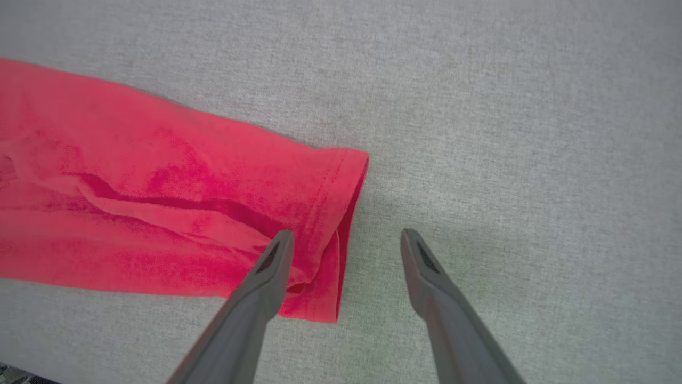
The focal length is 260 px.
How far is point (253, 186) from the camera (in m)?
0.15
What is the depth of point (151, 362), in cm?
16.7
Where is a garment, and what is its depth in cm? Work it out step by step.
Location: (160, 181)
Endpoints: (148, 293), (185, 107)
Apparent size = √((185 - 148)² + (293 - 107)²) = 190 px
Actual size ≈ 11.5 cm
Depth = focal length × actual size / apparent size = 260 × 11.5 / 190 = 15.7 cm
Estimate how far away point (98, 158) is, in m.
0.15
